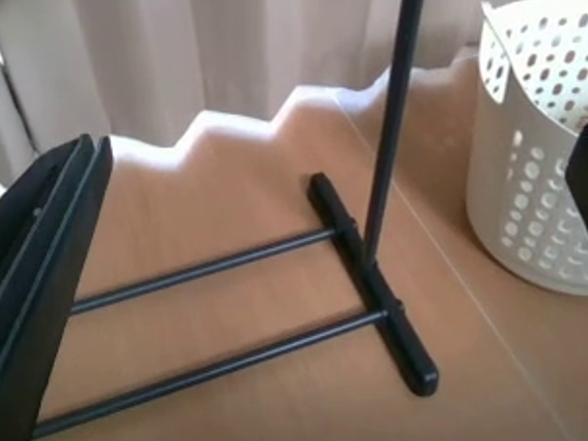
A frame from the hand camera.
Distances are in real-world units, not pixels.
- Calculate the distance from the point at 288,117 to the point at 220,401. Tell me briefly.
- About 607 mm.
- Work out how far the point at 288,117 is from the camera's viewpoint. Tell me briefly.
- Maybe 1274 mm.
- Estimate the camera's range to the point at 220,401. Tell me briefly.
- Depth: 886 mm.
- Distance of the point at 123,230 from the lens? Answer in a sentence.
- It's roughly 1078 mm from the lens.
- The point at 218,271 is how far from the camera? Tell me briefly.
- 1016 mm, roughly.
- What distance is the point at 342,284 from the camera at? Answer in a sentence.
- It's roughly 1010 mm from the lens.
